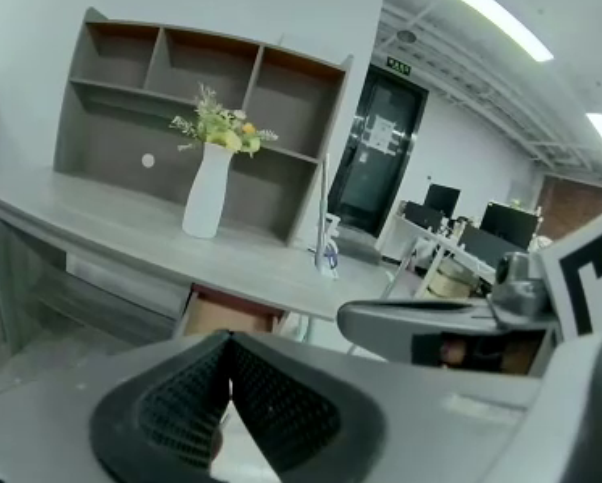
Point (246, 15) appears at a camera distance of 60 centimeters.
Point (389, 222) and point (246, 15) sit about 352 centimeters from each other.
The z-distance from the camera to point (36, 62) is 45 centimeters.
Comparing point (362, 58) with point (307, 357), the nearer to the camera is point (307, 357).
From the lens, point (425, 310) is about 16 centimeters away.
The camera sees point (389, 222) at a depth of 377 centimeters.
